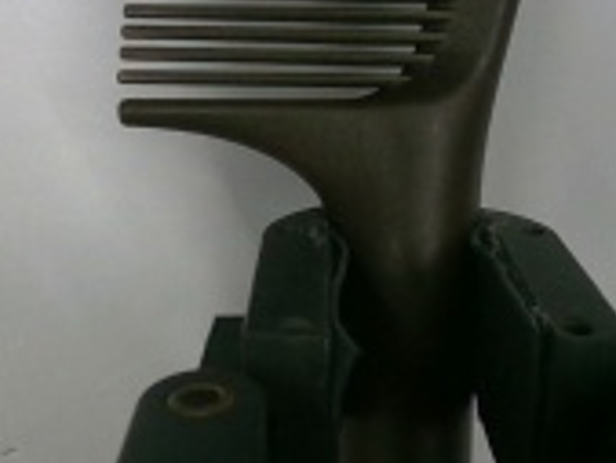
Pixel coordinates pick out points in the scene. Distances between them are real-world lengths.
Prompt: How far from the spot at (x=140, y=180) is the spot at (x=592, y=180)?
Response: About 0.071 m.

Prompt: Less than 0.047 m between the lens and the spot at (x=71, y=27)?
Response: No.

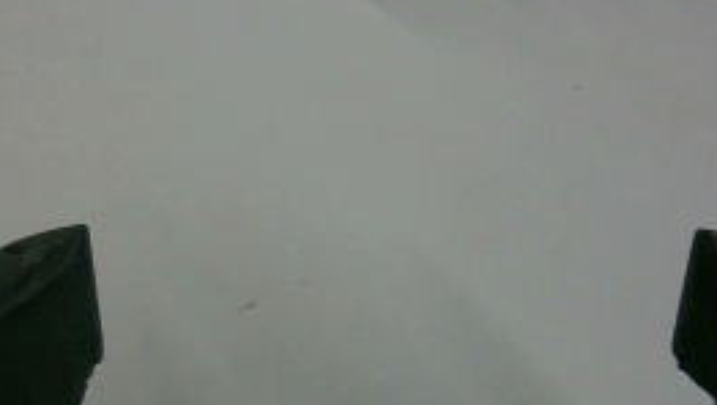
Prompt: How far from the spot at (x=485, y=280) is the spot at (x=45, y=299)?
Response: About 0.151 m.

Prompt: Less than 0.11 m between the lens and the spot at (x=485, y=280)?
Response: No.

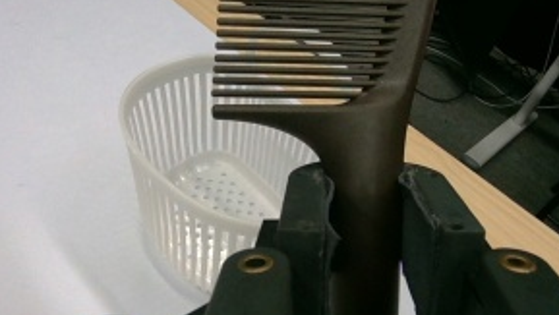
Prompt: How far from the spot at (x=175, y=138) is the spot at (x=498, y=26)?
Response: About 1.415 m.

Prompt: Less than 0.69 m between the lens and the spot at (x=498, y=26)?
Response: No.

